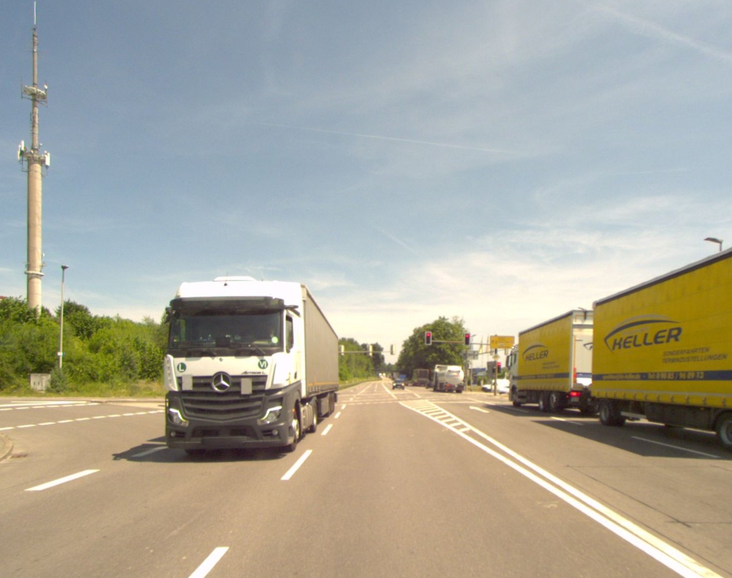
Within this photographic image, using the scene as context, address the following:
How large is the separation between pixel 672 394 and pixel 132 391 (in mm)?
32665

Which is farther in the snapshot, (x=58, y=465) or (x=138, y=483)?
(x=58, y=465)

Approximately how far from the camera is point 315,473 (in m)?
7.97

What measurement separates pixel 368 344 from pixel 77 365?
107 ft

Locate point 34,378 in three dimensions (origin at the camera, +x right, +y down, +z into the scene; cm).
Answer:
(-2178, 592, 3035)

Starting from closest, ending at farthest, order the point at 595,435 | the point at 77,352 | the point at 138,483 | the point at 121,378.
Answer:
the point at 138,483, the point at 595,435, the point at 77,352, the point at 121,378

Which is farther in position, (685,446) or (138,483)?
(685,446)

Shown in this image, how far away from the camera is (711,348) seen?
9.19m

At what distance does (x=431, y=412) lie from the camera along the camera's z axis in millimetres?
20929

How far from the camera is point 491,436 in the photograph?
11979mm

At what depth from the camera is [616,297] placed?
44.9 feet

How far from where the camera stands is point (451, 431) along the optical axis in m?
13.4

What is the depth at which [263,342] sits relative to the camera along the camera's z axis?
10.1 meters

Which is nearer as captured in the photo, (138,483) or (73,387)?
(138,483)

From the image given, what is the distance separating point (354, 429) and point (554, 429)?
644 cm

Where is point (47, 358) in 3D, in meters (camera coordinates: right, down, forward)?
(-21.32, 4.75, 31.14)

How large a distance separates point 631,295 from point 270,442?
34.7 feet

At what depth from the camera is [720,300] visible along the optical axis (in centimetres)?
922

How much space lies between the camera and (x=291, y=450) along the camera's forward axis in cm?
951

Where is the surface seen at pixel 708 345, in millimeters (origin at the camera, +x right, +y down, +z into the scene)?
(7115, 1167, 9353)

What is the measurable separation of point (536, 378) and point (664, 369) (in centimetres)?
1025

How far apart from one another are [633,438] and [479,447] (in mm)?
4600

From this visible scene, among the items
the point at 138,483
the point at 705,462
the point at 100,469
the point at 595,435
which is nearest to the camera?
the point at 138,483
